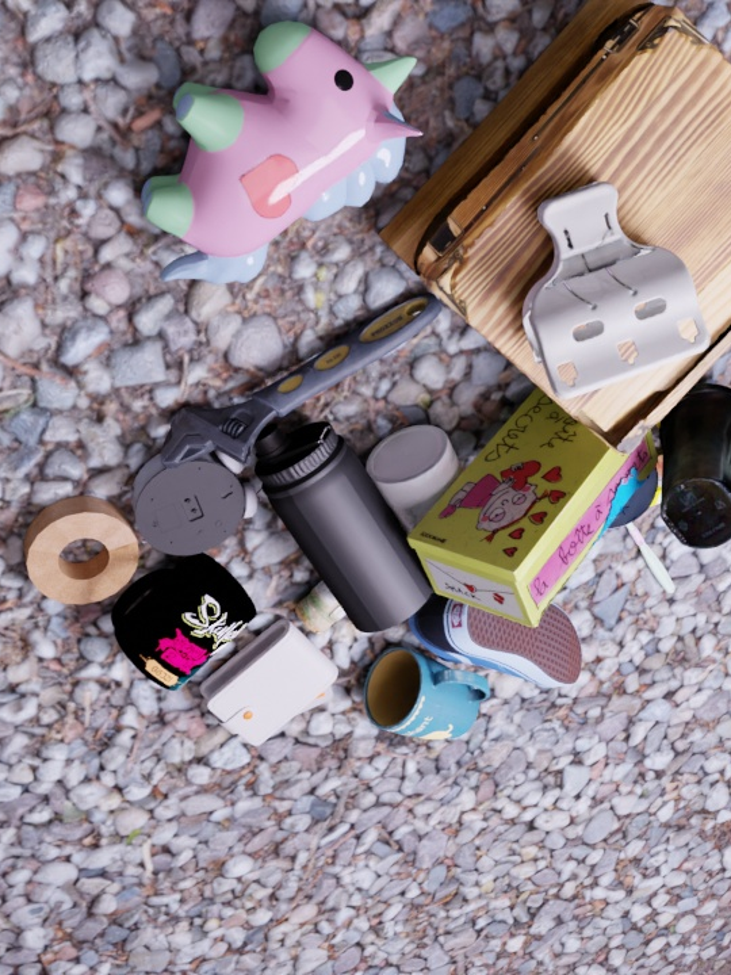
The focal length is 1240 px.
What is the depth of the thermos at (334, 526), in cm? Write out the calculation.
Edge pixels: (286, 434), (411, 616)
Physical span across the line of sight ≈ 19.4 cm
Span in pixels = sqrt((411 - 286)^2 + (616 - 434)^2) = 221 px
Depth = focal length * physical span / span in pixels = 1240 * 19.4 / 221 = 108.9 cm
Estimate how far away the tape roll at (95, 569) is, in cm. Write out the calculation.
Edge pixels: (22, 548), (140, 548)
Physical span across the line of sight ≈ 10.1 cm
Span in pixels = 140 - 22 = 118 px
Depth = focal length * physical span / span in pixels = 1240 * 10.1 / 118 = 106.1 cm
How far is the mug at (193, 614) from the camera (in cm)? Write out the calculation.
Edge pixels: (128, 659), (229, 571)
Physical span across the line of sight ≈ 11.8 cm
Span in pixels = sqrt((229 - 128)^2 + (659 - 571)^2) = 134 px
Depth = focal length * physical span / span in pixels = 1240 * 11.8 / 134 = 109.2 cm
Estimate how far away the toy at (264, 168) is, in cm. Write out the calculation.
Edge pixels: (152, 224), (409, 56)
Physical span across the line of sight ≈ 22.8 cm
Span in pixels = sqrt((409 - 152)^2 + (224 - 56)^2) = 307 px
Depth = focal length * physical span / span in pixels = 1240 * 22.8 / 307 = 92.1 cm
